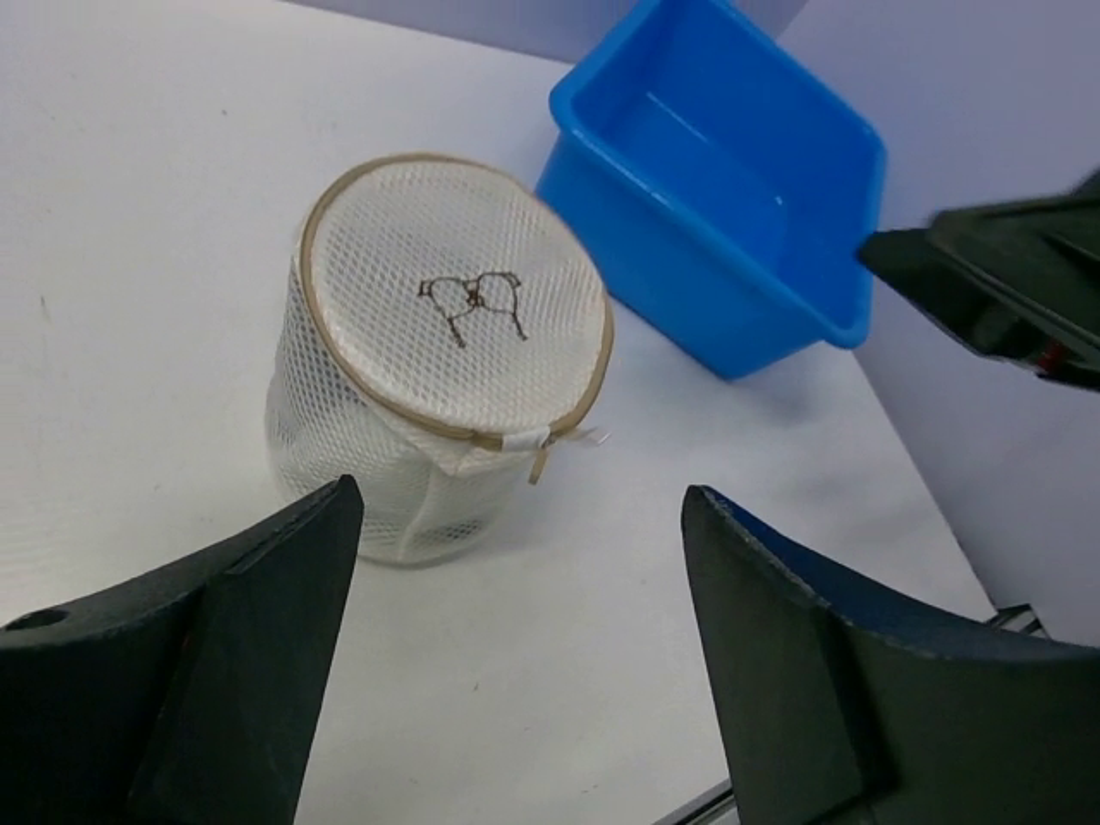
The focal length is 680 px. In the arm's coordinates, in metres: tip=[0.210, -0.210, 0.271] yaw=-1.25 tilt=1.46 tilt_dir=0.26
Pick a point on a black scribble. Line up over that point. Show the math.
Black scribble: at (494, 291)
Going straight down, the gripper lands at: (291, 687)
Offset right in the image: about 0.034 m
Offset up in the image: about 0.167 m
Image right, in the arm's axes = (cos(yaw), sin(yaw)) = (cos(-1.25), sin(-1.25)) = (0.315, -0.949)
Image up, in the arm's axes = (-sin(yaw), cos(yaw)) = (0.949, 0.315)
Move = offset right * image right + offset up * image up = 0.034 * (0.315, -0.949) + 0.167 * (0.949, 0.315) = (0.169, 0.020) m
Goal = tip + move = (0.210, -0.210) + (0.169, 0.020) = (0.379, -0.190) m
Length of the move = sqrt(0.169^2 + 0.020^2) = 0.170 m
Lined up before moving (within 0.02 m)? 0.170 >= 0.02, so no
